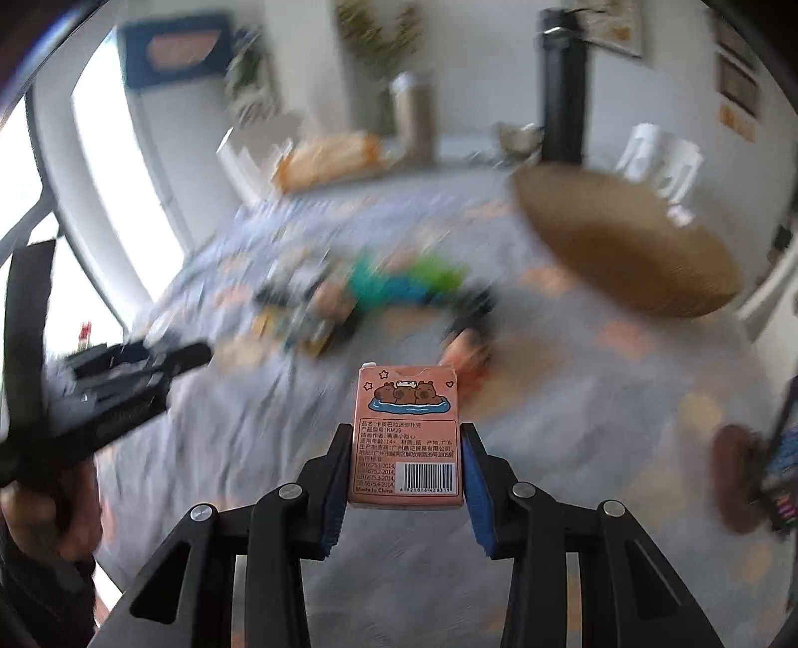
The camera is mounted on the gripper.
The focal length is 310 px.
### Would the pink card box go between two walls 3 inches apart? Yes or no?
Yes.

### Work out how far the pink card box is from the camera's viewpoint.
4.1 inches.

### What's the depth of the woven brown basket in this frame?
10.7 inches.

